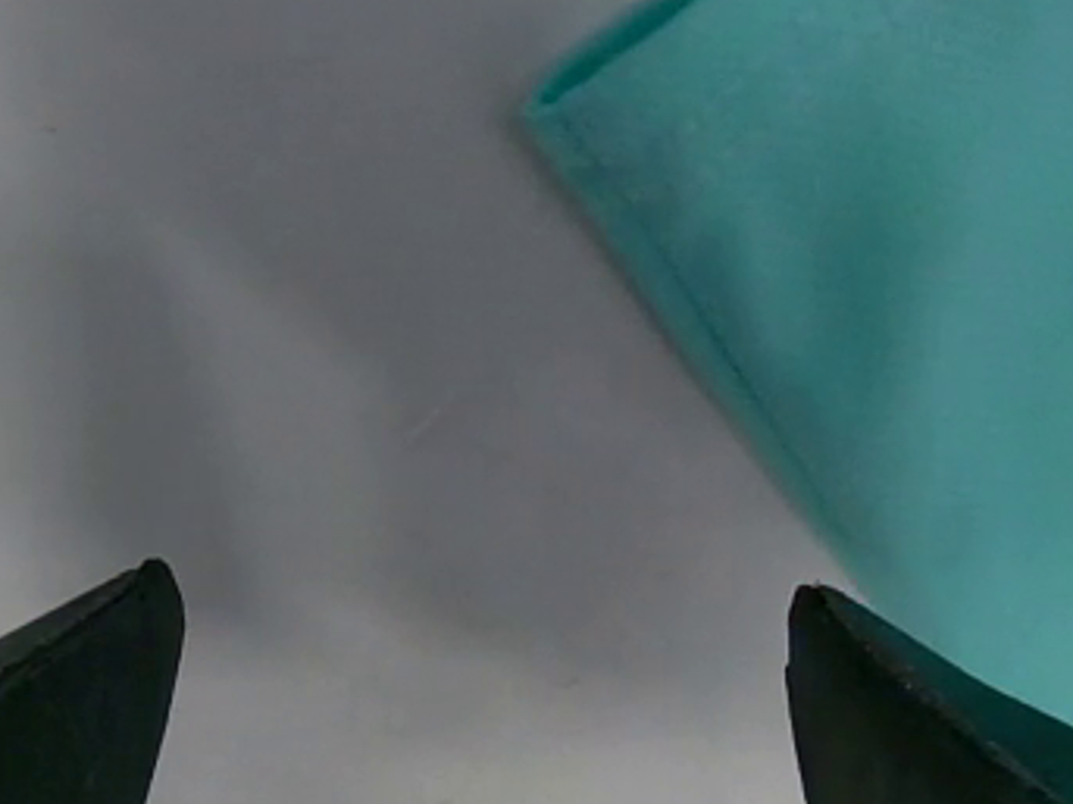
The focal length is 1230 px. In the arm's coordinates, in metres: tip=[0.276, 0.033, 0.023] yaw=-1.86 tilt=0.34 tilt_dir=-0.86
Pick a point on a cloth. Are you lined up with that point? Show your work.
Cloth: at (1071, 179)
Going straight down, the gripper lands at: (461, 530)
Error right in the image ≈ 0.072 m
Error up in the image ≈ 0.045 m
Image right, in the arm's axes = (cos(yaw), sin(yaw)) = (cos(-1.86), sin(-1.86)) = (-0.285, -0.958)
Image up, in the arm's axes = (-sin(yaw), cos(yaw)) = (0.958, -0.285)
Move = error right × image right + error up × image up = 0.072 × (-0.285, -0.958) + 0.045 × (0.958, -0.285) = (0.023, -0.082) m
Target = tip + move = (0.276, 0.033) + (0.023, -0.082) = (0.299, -0.049) m
Length of the move = √(0.023² + (-0.082)²) = 0.085 m
Lined up (within 0.02 m)? 0.085 ≥ 0.02, so no
